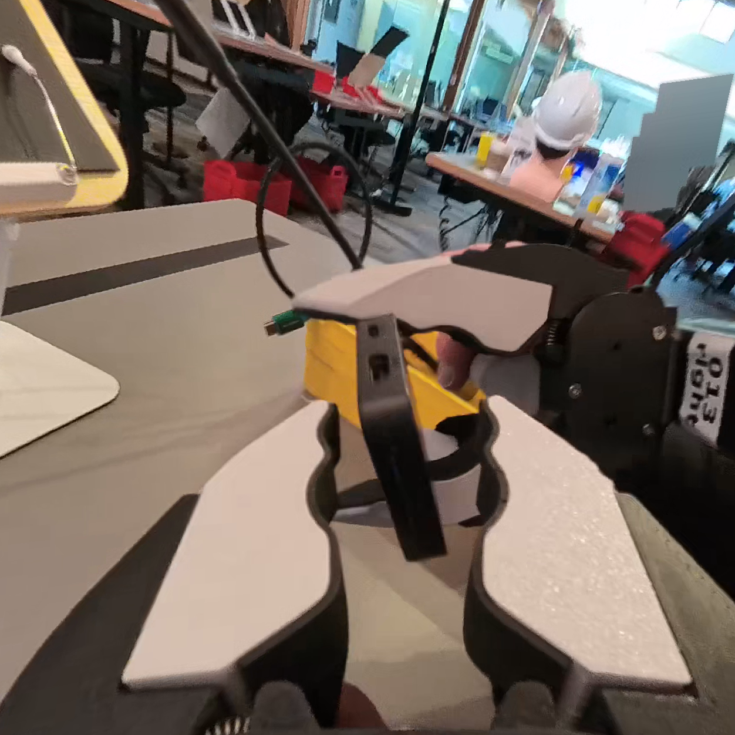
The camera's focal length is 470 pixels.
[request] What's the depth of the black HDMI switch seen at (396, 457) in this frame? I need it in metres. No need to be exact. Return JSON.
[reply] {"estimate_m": 0.12}
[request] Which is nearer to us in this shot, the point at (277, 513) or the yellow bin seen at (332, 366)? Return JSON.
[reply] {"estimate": "point at (277, 513)"}
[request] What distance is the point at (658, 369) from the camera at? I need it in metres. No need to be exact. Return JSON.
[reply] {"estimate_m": 0.18}
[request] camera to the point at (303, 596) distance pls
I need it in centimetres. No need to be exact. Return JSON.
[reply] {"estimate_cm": 7}
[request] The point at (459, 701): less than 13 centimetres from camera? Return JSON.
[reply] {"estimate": false}
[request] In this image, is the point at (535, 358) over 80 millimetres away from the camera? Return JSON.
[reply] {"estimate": true}
